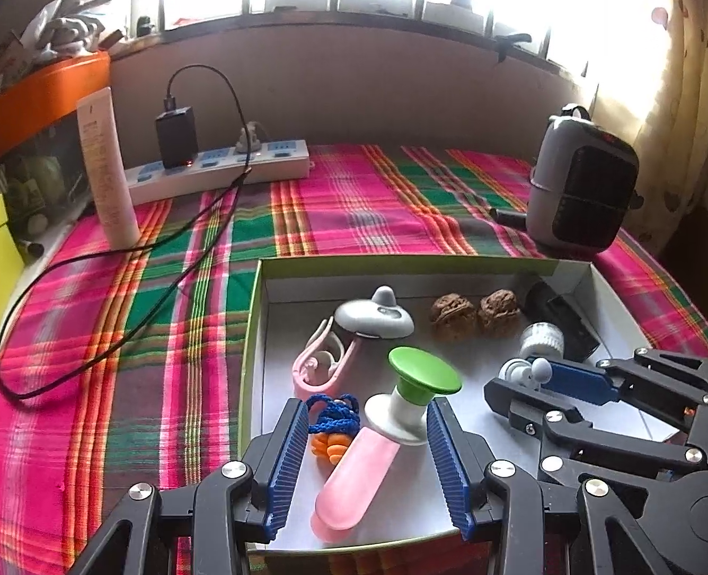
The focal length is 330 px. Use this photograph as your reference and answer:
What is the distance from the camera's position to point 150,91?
0.374 metres

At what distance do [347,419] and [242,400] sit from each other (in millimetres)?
44

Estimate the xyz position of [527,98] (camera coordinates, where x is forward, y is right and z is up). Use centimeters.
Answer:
(50.0, 33.0, 38.3)

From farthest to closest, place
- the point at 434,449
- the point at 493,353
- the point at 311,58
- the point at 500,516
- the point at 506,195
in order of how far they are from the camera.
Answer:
the point at 311,58 > the point at 506,195 > the point at 493,353 > the point at 434,449 > the point at 500,516

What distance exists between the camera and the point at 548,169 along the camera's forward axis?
236mm

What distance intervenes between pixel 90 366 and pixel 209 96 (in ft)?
1.447

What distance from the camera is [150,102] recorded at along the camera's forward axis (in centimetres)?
38.4

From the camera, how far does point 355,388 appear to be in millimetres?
158

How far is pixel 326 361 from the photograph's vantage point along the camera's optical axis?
0.156 meters

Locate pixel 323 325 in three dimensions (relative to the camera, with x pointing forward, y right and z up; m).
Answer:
(0.167, -0.016, -0.020)

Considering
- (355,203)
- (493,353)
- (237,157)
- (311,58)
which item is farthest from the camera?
(311,58)

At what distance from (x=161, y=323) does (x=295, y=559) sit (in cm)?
16.0

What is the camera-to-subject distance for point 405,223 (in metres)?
0.278

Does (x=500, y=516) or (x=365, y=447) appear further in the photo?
(x=365, y=447)

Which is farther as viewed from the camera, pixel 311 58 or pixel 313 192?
pixel 311 58

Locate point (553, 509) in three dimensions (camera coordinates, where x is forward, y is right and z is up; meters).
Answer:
(0.055, 0.049, -0.053)

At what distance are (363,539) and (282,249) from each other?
198mm

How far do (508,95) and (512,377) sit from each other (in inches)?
22.90

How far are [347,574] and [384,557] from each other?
0.67 inches

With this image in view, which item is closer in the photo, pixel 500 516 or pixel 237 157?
pixel 500 516

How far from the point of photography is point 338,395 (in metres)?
0.145

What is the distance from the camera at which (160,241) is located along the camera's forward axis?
24.8 centimetres

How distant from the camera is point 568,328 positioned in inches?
6.77
